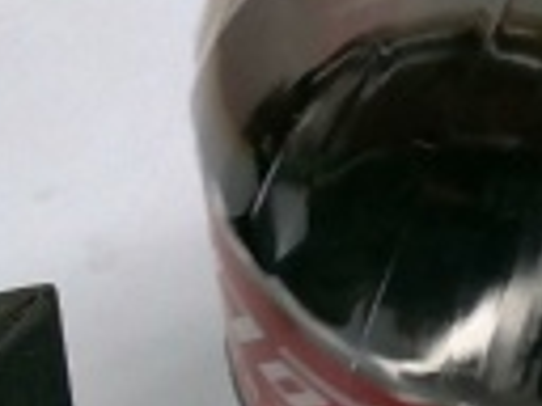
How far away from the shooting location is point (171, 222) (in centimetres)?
19.8

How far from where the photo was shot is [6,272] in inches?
7.57

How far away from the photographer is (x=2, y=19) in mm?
236

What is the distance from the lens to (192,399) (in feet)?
0.568
